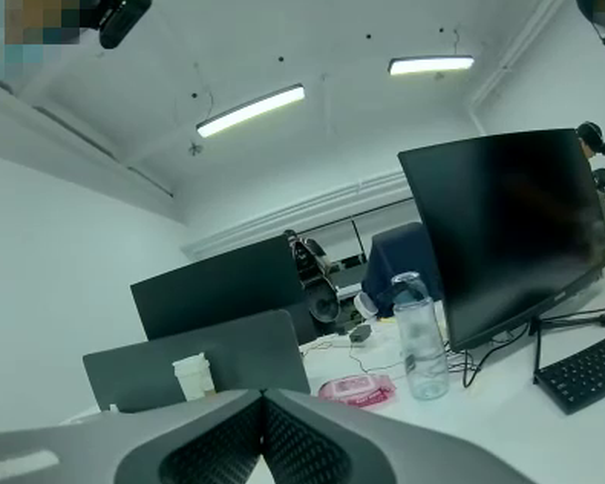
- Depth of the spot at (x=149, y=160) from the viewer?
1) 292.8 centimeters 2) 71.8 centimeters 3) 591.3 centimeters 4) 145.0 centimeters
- 1
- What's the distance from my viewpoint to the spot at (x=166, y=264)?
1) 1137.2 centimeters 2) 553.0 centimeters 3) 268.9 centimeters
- 3
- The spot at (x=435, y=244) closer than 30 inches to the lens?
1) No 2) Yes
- 2
